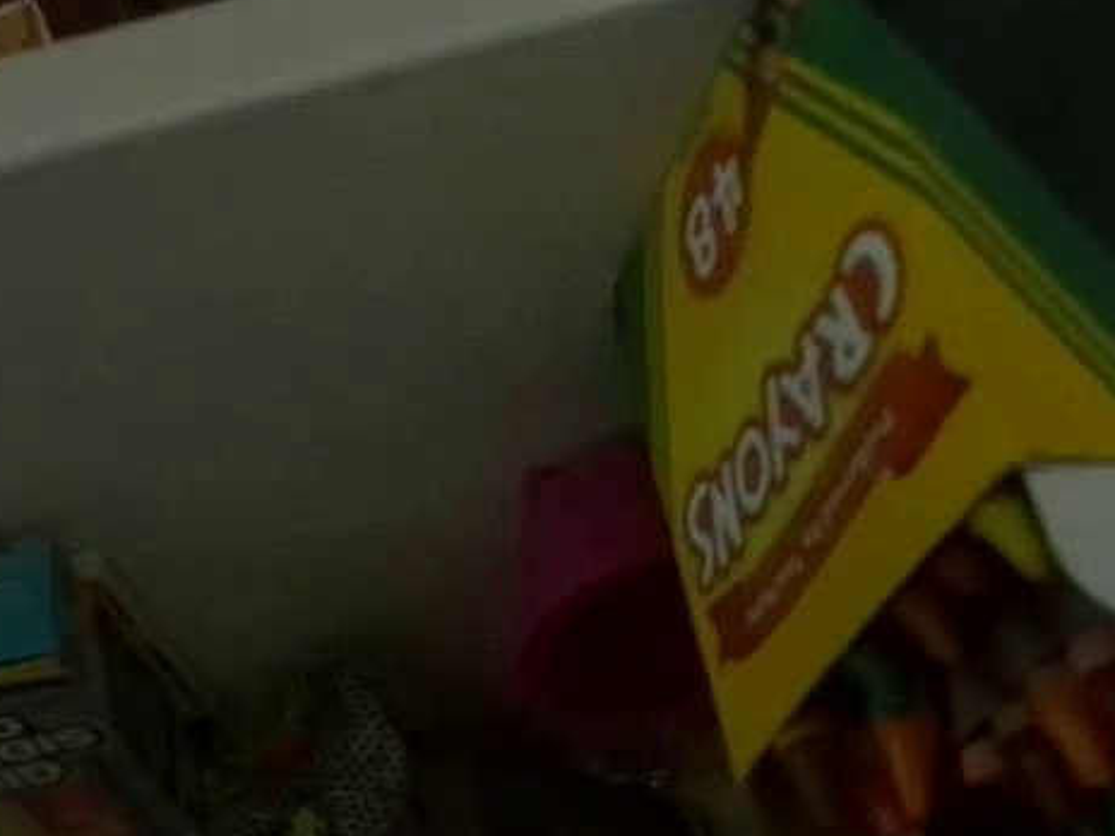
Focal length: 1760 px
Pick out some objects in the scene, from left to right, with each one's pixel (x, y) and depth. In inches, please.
- pink plastic cup: [606, 654], 12.2 in
- crayon: [803, 750], 8.5 in
- crayon: [899, 729], 8.2 in
- crayon: [914, 608], 7.6 in
- crayon: [960, 570], 7.4 in
- crayon: [1003, 520], 7.1 in

